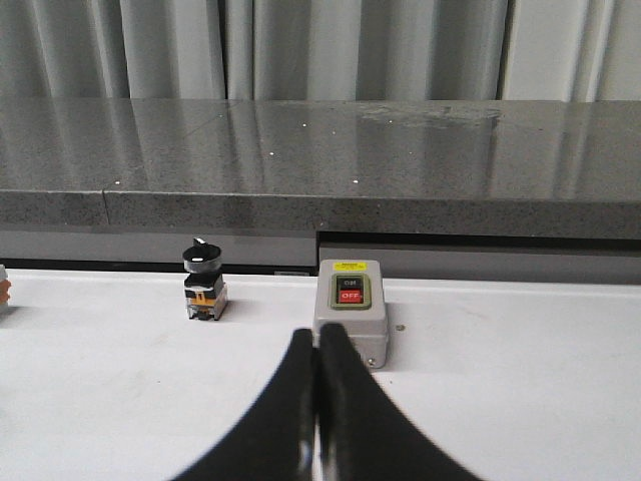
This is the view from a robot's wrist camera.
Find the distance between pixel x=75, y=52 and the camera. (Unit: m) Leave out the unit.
1.128
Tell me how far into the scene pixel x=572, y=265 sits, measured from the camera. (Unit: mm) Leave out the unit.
514
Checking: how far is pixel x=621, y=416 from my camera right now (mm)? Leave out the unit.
349
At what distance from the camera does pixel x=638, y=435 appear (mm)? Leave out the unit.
333
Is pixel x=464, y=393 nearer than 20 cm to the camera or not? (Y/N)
N
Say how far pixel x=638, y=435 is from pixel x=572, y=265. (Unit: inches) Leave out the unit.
8.4
